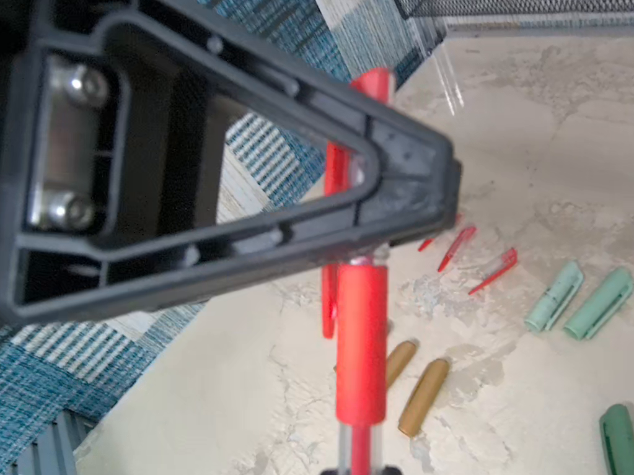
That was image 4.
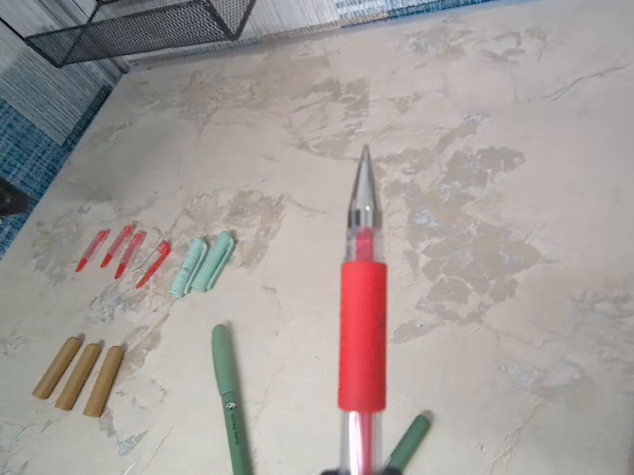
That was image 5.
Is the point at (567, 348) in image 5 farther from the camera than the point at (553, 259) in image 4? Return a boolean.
False

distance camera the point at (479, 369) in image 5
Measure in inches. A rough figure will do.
10 in

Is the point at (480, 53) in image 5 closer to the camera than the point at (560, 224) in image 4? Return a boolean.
False

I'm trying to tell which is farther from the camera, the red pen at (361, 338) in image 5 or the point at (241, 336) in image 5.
The point at (241, 336) in image 5

